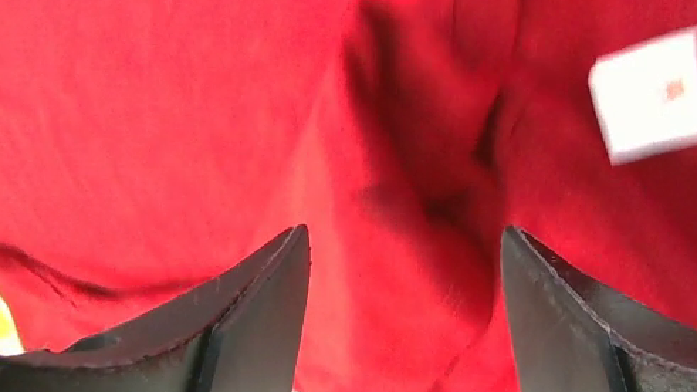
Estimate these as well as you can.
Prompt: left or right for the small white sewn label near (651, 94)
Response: right

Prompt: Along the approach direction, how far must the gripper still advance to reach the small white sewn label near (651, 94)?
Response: 28 mm

